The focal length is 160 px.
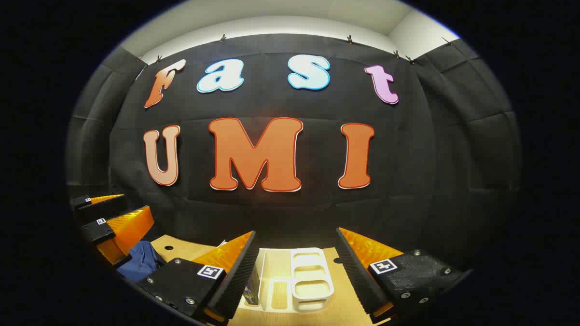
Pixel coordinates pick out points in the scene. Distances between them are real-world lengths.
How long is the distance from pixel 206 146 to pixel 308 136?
0.40 metres

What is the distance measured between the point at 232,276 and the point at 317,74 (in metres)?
0.75

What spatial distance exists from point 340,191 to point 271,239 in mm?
375

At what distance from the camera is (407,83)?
61.2 centimetres

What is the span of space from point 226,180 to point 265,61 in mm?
624

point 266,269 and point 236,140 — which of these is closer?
point 266,269

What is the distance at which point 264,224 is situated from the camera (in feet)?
1.90

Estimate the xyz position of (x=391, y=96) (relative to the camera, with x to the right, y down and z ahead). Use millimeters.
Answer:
(525, -395, 599)

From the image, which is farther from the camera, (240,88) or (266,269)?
(240,88)

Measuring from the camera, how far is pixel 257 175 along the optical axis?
54.4 cm

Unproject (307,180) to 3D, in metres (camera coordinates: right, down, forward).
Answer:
(0.063, 0.072, 0.562)

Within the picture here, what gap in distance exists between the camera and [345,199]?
1.908 ft

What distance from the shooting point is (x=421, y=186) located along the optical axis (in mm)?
597

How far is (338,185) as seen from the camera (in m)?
0.57

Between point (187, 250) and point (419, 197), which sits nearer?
point (187, 250)

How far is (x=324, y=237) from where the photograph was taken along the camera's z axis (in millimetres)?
599

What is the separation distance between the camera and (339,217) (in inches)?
23.18

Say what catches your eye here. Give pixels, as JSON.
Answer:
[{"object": "blue schoolbag", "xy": [142, 262]}]
